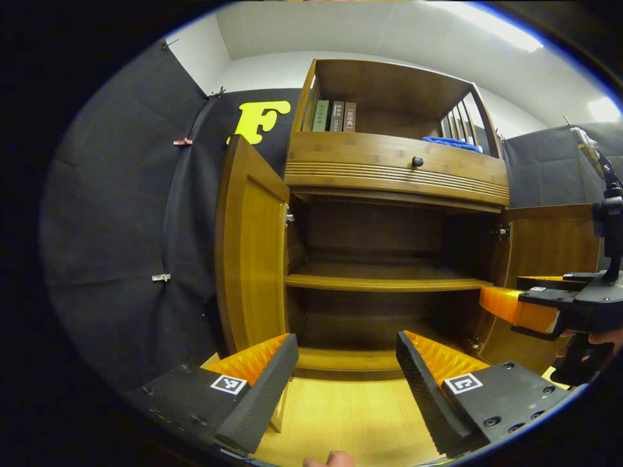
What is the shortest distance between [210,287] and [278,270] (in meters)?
0.662

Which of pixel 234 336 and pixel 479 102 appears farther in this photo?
pixel 479 102

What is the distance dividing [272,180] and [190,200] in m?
0.767

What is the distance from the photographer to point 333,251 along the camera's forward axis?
31.65 inches

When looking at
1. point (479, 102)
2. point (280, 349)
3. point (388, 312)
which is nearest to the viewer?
point (280, 349)

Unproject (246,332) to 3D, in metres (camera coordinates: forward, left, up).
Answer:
(0.201, 0.078, -0.123)

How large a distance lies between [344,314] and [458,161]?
763mm

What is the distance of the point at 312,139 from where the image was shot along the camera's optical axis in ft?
1.432

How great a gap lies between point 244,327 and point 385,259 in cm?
68.3

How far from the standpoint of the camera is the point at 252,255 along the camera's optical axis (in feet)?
0.798

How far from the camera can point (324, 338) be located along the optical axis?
2.145 feet

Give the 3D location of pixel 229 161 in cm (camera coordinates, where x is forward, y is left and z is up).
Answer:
(16.2, 7.4, 7.0)

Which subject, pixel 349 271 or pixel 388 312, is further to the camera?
pixel 388 312

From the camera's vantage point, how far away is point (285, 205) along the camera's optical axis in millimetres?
427

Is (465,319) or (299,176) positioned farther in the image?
(465,319)

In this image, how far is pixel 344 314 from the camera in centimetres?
80.7

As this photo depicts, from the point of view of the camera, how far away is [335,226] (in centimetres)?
80.7

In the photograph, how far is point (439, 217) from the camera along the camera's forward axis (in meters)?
0.746

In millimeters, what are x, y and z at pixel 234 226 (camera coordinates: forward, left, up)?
(185, 72, 7)

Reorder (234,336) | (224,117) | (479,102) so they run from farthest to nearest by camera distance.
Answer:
(224,117), (479,102), (234,336)

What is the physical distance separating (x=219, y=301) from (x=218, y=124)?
1086mm

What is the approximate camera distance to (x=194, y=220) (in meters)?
0.866

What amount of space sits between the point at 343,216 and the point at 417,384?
756 mm
